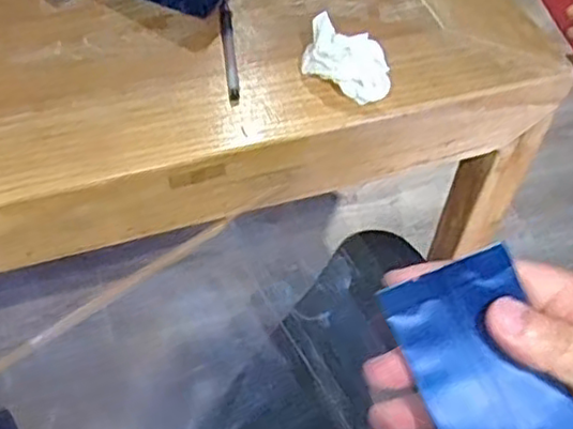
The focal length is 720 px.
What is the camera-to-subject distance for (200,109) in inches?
24.24

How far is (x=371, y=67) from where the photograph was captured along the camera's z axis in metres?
0.629

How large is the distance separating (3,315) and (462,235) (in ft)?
2.751

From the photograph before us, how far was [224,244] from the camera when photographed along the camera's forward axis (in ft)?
4.677

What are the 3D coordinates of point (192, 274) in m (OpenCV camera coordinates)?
(-0.186, 0.118, 1.402)

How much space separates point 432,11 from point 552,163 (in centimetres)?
97.0

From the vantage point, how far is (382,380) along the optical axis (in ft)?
1.005

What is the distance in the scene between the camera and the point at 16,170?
561 mm

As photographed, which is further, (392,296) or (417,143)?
(417,143)

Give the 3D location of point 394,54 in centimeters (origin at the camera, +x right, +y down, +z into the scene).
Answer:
(9.9, -14.8, 67.3)

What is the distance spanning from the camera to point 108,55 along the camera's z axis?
650 mm

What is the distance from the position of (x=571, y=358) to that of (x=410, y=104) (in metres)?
0.387

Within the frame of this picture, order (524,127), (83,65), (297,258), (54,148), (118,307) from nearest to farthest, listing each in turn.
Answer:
(54,148) < (83,65) < (524,127) < (118,307) < (297,258)

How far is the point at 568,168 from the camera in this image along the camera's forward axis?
1604 millimetres

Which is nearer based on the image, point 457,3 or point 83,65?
point 83,65

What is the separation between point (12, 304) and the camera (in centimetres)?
127.7

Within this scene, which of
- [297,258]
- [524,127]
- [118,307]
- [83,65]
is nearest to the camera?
[83,65]

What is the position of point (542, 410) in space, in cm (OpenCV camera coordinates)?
(10.3, 7.9, 29.6)

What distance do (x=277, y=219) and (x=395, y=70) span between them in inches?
32.29

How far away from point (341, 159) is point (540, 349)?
38.5 cm

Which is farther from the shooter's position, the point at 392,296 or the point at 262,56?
the point at 262,56

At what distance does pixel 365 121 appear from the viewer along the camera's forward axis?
2.067ft

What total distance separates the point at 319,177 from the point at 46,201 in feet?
0.791
